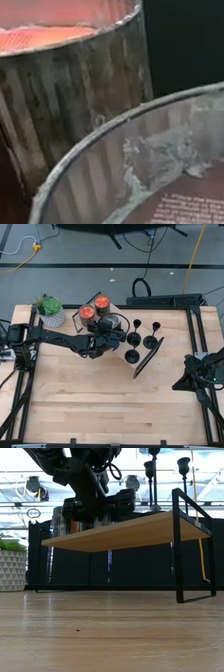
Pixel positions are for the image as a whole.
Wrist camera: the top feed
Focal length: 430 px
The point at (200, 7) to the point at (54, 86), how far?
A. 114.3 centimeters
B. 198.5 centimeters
B.
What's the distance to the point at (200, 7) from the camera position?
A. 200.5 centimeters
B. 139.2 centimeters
A.
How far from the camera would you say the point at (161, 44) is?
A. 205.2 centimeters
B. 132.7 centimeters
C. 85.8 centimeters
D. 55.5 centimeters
A.
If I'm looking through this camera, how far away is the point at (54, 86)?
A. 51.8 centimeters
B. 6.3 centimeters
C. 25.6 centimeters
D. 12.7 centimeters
D.
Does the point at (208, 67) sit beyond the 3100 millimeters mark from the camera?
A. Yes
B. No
B.
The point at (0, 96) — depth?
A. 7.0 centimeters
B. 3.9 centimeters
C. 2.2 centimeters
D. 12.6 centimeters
D.
